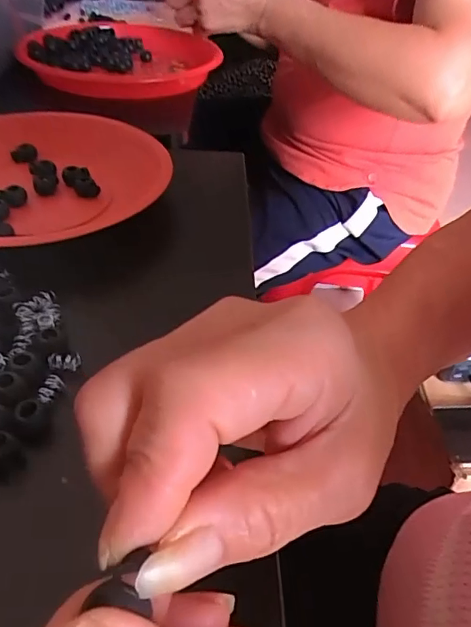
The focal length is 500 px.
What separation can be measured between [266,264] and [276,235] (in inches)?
1.79

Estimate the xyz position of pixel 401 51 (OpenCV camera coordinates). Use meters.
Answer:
(0.190, -0.300, 0.556)

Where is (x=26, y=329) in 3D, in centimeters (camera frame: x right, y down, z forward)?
(-10.9, 0.8, 26.5)

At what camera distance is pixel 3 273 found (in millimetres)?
298

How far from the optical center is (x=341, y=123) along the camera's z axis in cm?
75.4

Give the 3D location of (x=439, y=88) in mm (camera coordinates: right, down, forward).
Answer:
(233, -256, 554)

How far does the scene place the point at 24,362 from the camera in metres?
0.24

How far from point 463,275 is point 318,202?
52.2 centimetres

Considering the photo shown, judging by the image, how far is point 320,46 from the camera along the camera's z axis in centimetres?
55.1

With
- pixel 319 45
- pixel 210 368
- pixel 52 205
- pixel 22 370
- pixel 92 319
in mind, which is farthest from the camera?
pixel 319 45

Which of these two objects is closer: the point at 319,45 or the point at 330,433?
the point at 330,433

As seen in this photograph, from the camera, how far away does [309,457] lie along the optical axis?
0.455 ft

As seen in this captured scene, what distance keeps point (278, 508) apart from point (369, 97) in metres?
0.56

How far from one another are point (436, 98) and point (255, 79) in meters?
1.02

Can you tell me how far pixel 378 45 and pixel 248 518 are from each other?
57.8 centimetres

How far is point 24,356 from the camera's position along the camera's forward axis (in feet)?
0.81

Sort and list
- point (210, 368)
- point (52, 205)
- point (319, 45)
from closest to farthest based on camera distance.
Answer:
point (210, 368) → point (52, 205) → point (319, 45)

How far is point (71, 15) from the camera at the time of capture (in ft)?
2.81

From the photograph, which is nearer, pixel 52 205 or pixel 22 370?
pixel 22 370

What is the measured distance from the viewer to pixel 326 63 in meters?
0.56

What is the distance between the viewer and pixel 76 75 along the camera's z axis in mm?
530

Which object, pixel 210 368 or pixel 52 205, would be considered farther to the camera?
pixel 52 205

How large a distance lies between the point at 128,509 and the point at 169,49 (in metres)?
0.75
